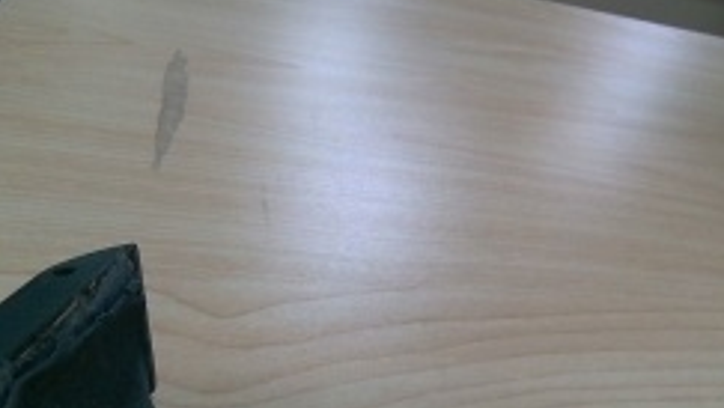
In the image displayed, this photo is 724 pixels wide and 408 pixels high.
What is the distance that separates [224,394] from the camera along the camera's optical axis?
0.15 meters

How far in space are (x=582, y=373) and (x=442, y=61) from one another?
21.8 cm

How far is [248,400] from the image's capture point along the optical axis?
0.503ft

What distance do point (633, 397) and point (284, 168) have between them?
0.14 meters

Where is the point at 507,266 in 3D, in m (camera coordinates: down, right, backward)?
(0.021, 0.050, -0.217)

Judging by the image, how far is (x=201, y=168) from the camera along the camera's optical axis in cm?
22.7

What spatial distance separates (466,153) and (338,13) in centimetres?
14.7

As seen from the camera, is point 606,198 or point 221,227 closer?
point 221,227

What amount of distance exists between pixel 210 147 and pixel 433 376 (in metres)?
0.12

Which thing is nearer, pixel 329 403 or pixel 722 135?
pixel 329 403

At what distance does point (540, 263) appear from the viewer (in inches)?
8.77

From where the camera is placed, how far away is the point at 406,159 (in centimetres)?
26.2

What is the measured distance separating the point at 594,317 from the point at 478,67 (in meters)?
0.19

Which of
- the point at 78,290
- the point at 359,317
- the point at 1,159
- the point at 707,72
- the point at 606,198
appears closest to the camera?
the point at 78,290

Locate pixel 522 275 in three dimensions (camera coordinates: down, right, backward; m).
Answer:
(0.024, 0.054, -0.215)

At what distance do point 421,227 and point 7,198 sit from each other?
0.13 metres

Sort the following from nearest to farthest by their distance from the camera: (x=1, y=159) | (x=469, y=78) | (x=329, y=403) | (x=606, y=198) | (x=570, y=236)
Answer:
(x=329, y=403) → (x=1, y=159) → (x=570, y=236) → (x=606, y=198) → (x=469, y=78)

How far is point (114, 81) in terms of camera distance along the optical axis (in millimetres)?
263

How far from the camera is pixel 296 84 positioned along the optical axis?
0.968 feet

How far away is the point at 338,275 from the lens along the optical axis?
0.20m

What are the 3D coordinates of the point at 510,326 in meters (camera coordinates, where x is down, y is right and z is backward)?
(0.037, 0.046, -0.193)

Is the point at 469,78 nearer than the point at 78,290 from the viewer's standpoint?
No

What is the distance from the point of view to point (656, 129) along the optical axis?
346 mm
